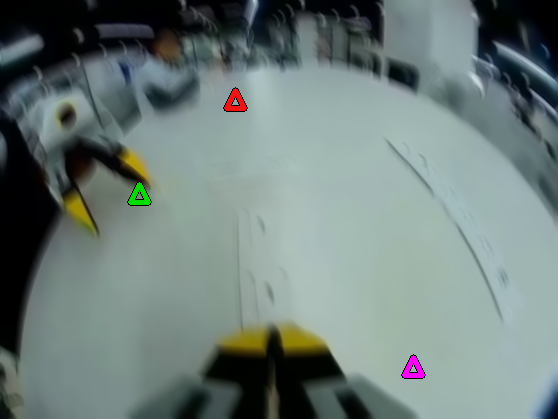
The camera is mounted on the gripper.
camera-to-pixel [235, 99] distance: 0.457 meters
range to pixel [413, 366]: 0.085 meters
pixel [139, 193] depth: 0.211 meters
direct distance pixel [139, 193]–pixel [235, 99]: 0.358 meters
